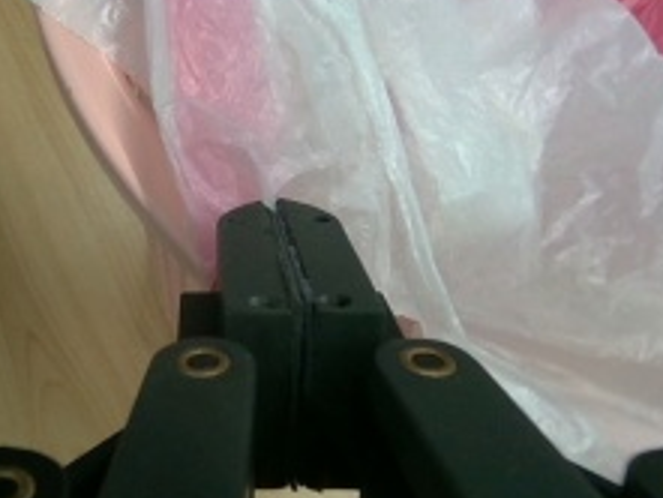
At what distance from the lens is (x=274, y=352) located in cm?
8.2

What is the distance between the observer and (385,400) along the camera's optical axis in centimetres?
7.2

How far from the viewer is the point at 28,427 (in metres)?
0.317

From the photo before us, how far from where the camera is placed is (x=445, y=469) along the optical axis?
0.060 meters

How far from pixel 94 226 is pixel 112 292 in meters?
0.043

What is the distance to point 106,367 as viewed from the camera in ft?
1.119

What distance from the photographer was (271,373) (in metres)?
0.082

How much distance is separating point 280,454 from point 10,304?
0.305 m

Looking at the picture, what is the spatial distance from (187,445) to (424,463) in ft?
0.071

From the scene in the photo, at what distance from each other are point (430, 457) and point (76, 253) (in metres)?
0.337

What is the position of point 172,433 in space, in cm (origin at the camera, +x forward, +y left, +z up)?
(6.0, 1.5, -1.7)

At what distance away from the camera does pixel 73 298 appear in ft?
1.146

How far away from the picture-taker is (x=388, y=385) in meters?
0.072

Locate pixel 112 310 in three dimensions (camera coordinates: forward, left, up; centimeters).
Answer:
(35.4, 12.3, -3.5)

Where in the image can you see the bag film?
[481,160]
